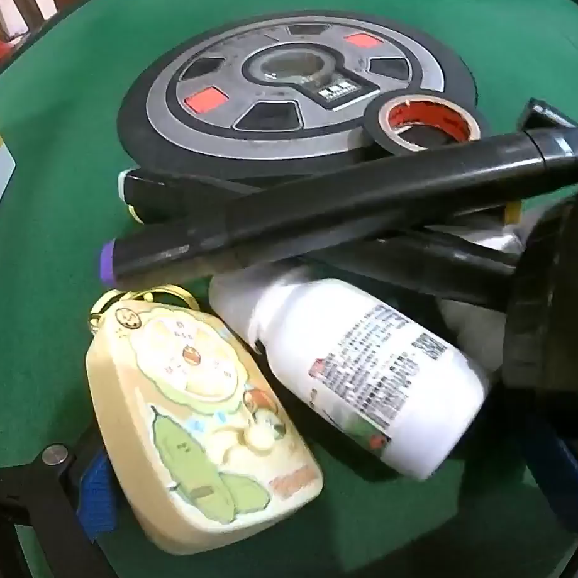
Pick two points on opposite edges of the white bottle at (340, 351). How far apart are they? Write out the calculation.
Physical size: about 3.1 cm
Opposite edges: (305, 401), (378, 299)
Apparent size = sqrt((378 - 305)^2 + (401 - 299)^2) = 125 px
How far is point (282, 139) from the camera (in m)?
0.185
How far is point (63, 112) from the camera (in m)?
0.221
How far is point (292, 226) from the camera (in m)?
0.087
